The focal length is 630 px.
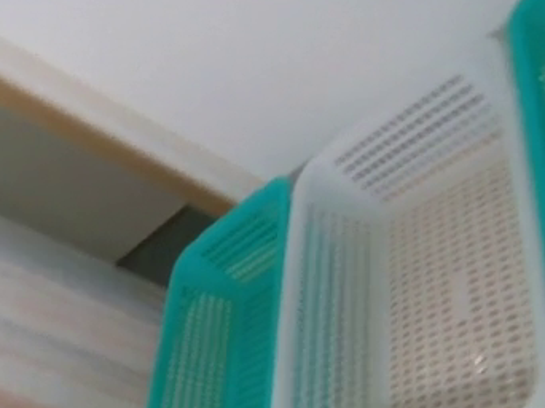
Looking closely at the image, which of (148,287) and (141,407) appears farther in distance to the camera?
(148,287)

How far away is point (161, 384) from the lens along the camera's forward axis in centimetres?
78.8

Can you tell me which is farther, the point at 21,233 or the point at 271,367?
the point at 21,233

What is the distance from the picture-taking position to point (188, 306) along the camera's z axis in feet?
2.852

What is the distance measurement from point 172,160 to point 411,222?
37.6 centimetres

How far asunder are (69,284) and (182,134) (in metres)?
0.341

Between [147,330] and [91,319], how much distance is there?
0.104m

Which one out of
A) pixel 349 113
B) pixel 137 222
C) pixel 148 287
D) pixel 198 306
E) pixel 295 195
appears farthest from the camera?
pixel 137 222

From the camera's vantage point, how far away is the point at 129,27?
724mm

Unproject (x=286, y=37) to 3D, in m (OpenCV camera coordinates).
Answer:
(0.013, -0.186, 0.717)

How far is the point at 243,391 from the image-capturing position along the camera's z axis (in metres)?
0.803

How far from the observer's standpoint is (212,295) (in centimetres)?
89.8

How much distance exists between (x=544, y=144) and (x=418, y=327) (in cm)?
22.6

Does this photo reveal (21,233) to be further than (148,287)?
No

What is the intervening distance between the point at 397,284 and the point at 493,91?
0.678 ft

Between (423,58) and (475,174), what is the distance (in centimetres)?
16.3

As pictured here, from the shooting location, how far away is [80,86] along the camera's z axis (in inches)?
32.24

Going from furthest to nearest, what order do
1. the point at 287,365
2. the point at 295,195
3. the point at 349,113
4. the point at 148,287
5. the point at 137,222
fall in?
the point at 137,222, the point at 148,287, the point at 349,113, the point at 295,195, the point at 287,365

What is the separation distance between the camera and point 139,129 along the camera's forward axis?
0.870 metres

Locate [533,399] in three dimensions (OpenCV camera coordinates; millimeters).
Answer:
(148, 112, 374)

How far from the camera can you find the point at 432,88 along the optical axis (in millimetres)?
609

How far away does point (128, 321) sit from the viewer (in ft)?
3.443

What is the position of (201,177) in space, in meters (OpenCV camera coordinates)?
(-0.107, -0.039, 0.935)
